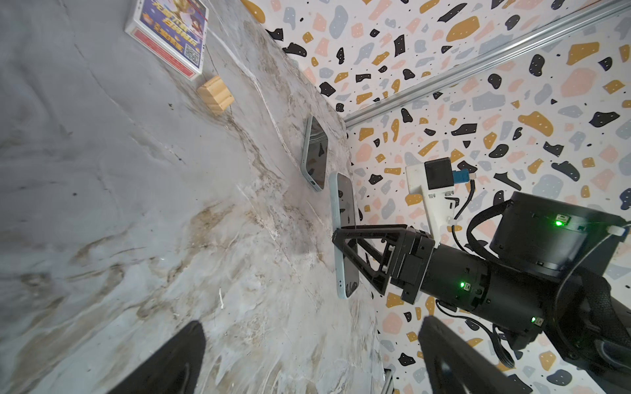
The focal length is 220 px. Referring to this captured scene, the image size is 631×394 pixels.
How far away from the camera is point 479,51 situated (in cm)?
55.8

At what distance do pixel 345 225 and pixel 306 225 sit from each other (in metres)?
0.11

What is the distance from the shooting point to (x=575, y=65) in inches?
20.06

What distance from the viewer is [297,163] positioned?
399 millimetres

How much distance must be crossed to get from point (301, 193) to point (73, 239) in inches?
11.29

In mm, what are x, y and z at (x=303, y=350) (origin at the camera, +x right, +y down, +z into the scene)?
(-11, 190, 316)

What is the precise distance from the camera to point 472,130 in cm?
59.9

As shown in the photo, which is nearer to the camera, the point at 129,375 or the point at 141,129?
the point at 129,375

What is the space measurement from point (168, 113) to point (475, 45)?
0.69 m

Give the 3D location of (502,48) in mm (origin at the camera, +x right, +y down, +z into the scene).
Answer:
(472, -370, 548)

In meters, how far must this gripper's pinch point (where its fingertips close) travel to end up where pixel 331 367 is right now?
0.34

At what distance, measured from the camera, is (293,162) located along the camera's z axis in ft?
1.26

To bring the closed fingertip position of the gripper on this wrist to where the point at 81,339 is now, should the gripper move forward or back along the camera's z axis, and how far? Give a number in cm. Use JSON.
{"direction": "forward", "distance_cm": 4.0}

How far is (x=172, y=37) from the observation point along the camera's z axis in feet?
0.68

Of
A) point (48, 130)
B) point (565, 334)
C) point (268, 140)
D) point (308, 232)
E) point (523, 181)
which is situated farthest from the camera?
point (523, 181)

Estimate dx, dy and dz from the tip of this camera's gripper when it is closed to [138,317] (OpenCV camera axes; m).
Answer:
(-0.125, 0.024, 0.066)

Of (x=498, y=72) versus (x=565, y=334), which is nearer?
(x=565, y=334)

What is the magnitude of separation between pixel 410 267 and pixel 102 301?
248 millimetres

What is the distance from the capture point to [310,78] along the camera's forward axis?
22.13 inches

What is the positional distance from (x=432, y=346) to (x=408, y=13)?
1.853ft

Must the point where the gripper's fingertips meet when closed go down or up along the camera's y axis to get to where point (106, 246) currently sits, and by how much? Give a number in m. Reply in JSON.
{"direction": "up", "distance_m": 0.026}

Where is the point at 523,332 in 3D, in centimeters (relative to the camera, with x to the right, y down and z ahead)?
(19.5, 10.7, 20.3)

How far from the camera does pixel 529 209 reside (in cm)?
19.3

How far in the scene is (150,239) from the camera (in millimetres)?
177

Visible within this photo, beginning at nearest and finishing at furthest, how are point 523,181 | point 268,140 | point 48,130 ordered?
point 48,130 → point 268,140 → point 523,181

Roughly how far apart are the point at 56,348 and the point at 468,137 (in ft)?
2.59

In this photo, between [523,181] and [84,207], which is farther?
[523,181]
